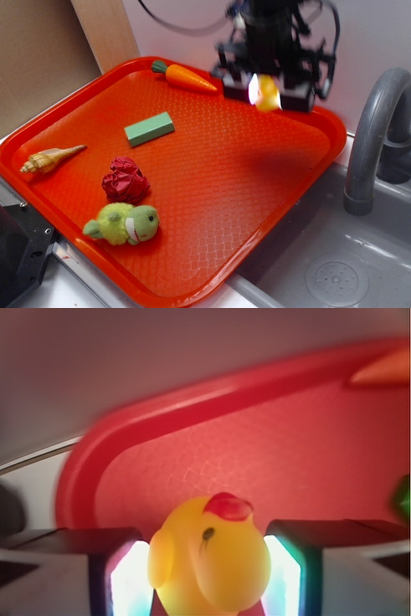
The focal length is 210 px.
So how much further back is the surface at [320, 377] than the surface at [56, 490], then?
2.9 centimetres
How far away does the surface at [151, 385] sit from the point where this was shot?
12.1 centimetres
How far is the surface at [43, 429] from where the picture was taken?
12.2 centimetres
If I drew a straight line from the surface at [17, 518] to the surface at [43, 429], how long would it be?
5.7 centimetres
Say the depth of the surface at [402, 377].
14.2 centimetres
Could you estimate how far the surface at [17, 518] is from the camera?
12.1 centimetres
